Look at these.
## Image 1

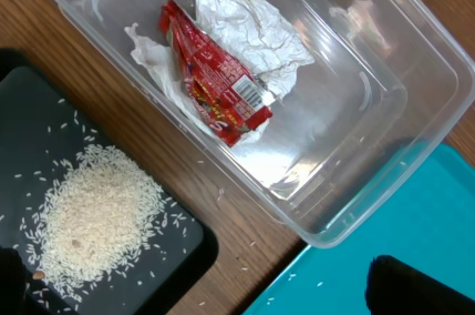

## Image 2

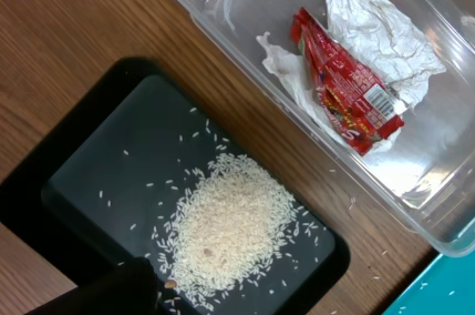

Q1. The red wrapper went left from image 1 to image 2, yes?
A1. no

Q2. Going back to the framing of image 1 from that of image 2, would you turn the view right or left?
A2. right

